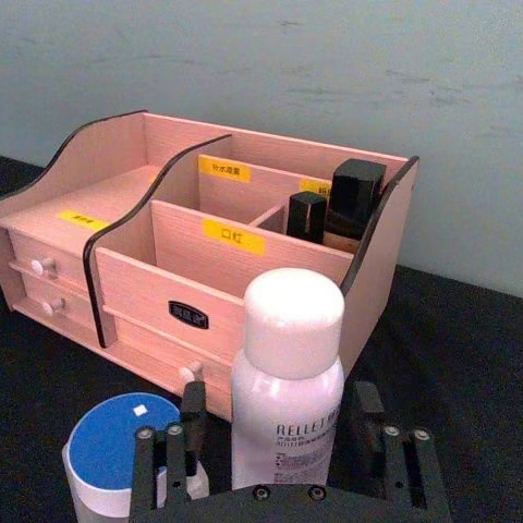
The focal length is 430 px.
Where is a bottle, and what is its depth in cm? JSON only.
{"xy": [288, 380], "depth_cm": 14.9}
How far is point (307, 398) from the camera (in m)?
0.15
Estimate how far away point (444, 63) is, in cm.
36.9
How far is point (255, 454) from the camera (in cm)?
16.6
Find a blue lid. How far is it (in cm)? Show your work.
Position in the image: (101, 441)
Endpoints: (85, 481), (147, 394)
Size in the image = √((147 − 85)² + (481 − 394)²) = 107 px
Physical size ≈ 5.0 cm
Distance = focal length × physical size / size in the image = 430 × 5.0 / 107 = 20.1 cm
